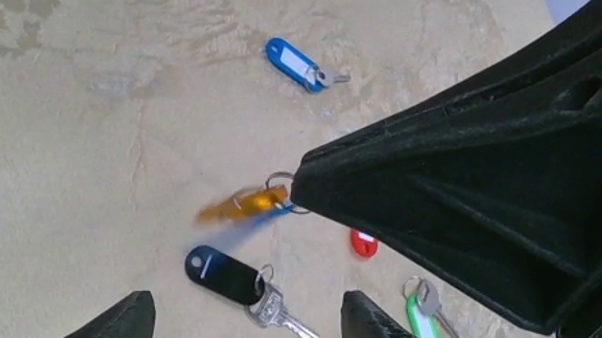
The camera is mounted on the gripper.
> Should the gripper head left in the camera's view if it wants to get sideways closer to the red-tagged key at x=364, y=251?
No.
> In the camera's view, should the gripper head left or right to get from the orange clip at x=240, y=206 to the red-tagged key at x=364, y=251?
Right.
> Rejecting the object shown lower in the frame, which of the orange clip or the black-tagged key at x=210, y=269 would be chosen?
The orange clip.
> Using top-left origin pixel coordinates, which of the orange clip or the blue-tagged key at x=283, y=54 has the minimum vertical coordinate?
The blue-tagged key.
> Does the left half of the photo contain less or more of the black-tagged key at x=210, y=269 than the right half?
More.
